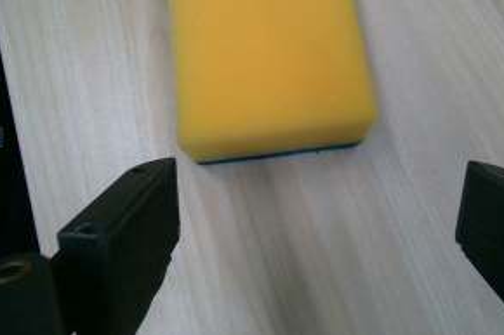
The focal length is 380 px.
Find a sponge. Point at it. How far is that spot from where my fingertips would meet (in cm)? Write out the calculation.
Where the fingertips would meet: at (310, 172), depth ≈ 11.2 cm
Sponge: at (270, 47), depth ≈ 13.5 cm
Ahead = object depth − fingertip depth = 13.5 − 11.2 = 2.3 cm
Right of the fingertips ≈ -1.3 cm
Down from the fingertips ≈ -4.3 cm
Straight-line distance = √(ahead² + right² + down²) = √(2.3² + (-1.3)² + (-4.3)²) = 5.0 cm
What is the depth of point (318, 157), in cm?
16.0
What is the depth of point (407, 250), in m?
0.151
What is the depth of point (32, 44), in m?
0.172
